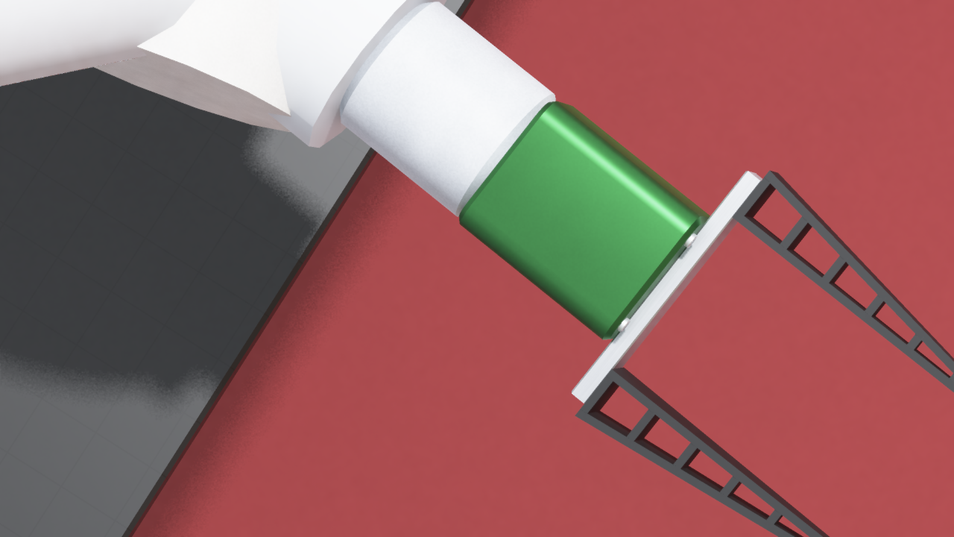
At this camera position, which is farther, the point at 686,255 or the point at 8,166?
the point at 8,166

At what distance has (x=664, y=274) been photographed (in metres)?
1.301

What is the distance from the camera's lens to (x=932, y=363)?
1299 millimetres

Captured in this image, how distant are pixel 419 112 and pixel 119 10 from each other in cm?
10.4

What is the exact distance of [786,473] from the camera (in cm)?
216.5

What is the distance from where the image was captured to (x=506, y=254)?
1298 millimetres

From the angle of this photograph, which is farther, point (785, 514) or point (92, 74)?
point (92, 74)

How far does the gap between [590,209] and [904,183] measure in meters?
0.913

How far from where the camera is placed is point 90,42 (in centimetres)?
125.8

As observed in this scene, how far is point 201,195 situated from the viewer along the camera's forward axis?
1551 mm

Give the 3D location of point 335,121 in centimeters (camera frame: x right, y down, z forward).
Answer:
(-4.6, -4.8, 133.2)

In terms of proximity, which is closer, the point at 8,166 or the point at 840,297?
the point at 840,297

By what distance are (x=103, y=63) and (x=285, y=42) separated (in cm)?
5.9

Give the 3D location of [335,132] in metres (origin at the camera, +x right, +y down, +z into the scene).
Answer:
(-0.046, -0.045, 1.344)

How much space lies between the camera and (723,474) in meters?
2.164

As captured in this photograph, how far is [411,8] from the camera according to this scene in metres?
1.311

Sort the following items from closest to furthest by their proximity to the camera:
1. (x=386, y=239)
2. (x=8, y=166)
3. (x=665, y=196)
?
1. (x=665, y=196)
2. (x=8, y=166)
3. (x=386, y=239)

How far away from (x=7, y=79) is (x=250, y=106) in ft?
0.340

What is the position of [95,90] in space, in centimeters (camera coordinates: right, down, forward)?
(-14.4, -6.7, 155.3)

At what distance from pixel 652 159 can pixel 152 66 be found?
88.3cm

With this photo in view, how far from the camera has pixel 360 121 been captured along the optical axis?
1313 millimetres

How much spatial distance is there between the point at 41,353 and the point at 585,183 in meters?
0.325

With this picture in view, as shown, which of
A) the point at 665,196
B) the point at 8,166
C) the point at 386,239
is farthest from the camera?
the point at 386,239
